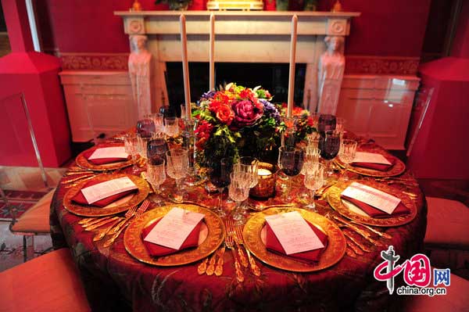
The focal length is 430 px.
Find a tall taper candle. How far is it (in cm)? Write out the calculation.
Location: (185, 66)
Endpoints: (182, 14), (188, 119)
Size in the image = √((188 − 182)² + (119 − 14)²) = 105 px
Physical size ≈ 39.9 cm
Depth = focal length × physical size ÷ size in the image = 430 × 39.9 ÷ 105 = 163.4 cm
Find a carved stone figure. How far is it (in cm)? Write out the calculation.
Location: (141, 74)
Endpoints: (137, 34), (142, 117)
Size in the image = √((142 − 137)² + (117 − 34)²) = 83 px
Physical size ≈ 65.7 cm
Depth = focal length × physical size ÷ size in the image = 430 × 65.7 ÷ 83 = 340.4 cm
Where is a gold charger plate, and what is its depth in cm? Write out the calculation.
Location: (182, 255)
Endpoints: (123, 241), (224, 233)
Size in the image = √((224 − 123)² + (241 − 233)²) = 101 px
Physical size ≈ 31.4 cm
Depth = focal length × physical size ÷ size in the image = 430 × 31.4 ÷ 101 = 133.7 cm
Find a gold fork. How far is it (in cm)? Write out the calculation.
Location: (234, 258)
Endpoints: (227, 232), (241, 282)
Size in the image = √((241 − 227)² + (282 − 232)²) = 52 px
Physical size ≈ 16.2 cm
Depth = focal length × physical size ÷ size in the image = 430 × 16.2 ÷ 52 = 134.0 cm
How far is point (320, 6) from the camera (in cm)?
329.0
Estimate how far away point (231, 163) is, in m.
1.48
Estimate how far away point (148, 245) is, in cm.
131.7
